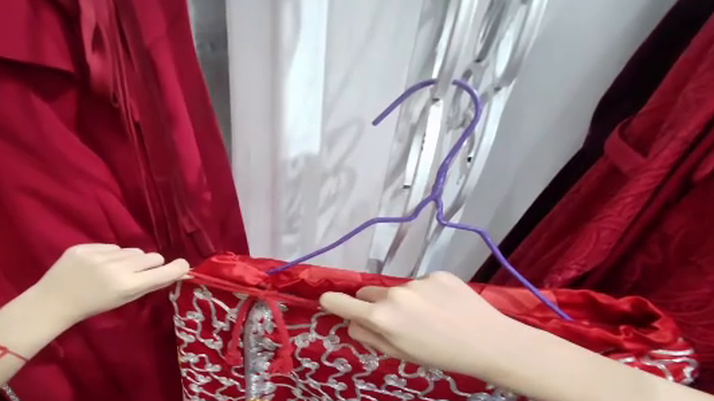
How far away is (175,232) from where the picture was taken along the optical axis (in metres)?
0.49

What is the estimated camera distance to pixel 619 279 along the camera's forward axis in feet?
1.29

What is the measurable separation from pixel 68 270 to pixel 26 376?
32.3 centimetres

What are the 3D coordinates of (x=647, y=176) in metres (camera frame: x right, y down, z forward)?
(0.203, -0.014, 0.366)

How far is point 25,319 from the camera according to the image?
0.26 metres

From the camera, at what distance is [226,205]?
1.903 feet

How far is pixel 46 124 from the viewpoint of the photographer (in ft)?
1.08

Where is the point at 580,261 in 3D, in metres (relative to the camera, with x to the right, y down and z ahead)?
(0.177, 0.071, 0.378)

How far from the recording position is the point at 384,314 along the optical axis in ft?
0.83

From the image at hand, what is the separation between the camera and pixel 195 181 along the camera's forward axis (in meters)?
0.50

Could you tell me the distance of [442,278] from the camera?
0.27 metres

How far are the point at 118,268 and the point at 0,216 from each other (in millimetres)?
172

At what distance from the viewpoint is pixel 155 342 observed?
1.642 ft

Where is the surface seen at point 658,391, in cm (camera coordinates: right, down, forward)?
(15.6, 13.4, 22.8)
